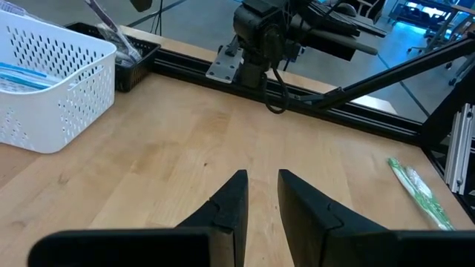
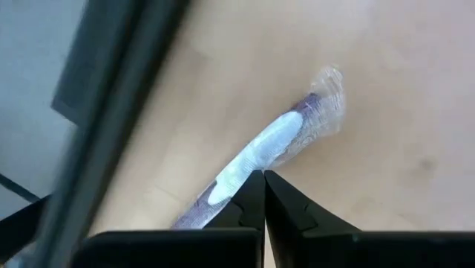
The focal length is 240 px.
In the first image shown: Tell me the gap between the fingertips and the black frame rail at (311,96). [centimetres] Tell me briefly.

About 37.6 centimetres straight-line.

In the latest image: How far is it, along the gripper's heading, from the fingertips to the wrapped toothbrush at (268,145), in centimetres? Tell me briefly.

0.8 centimetres or so.

